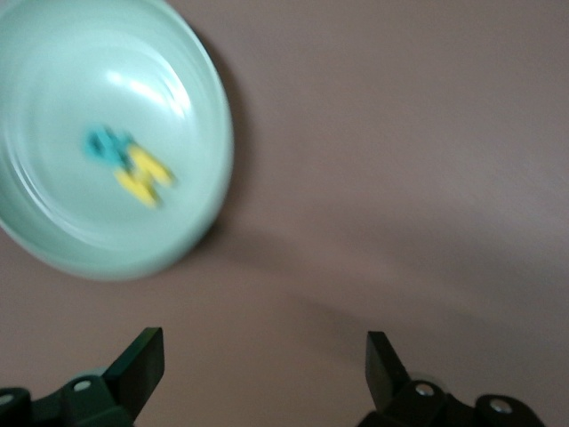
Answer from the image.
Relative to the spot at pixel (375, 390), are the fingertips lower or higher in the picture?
higher
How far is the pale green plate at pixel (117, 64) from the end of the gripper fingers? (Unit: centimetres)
21.8
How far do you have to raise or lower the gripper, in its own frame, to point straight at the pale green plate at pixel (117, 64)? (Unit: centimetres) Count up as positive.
16.3
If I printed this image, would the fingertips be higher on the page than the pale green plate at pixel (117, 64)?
no
